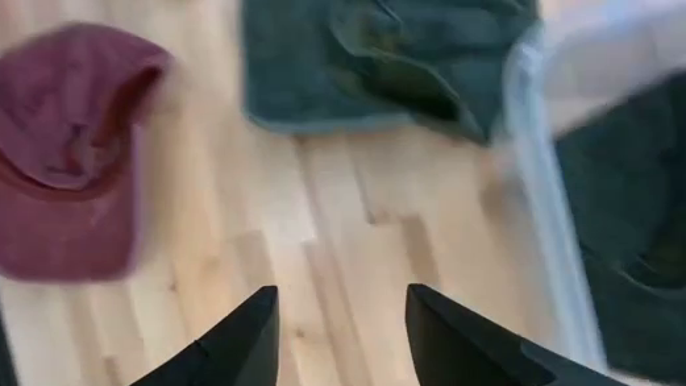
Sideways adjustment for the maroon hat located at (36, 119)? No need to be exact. left 10 in
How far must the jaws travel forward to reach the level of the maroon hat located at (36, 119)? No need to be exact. about 12 in
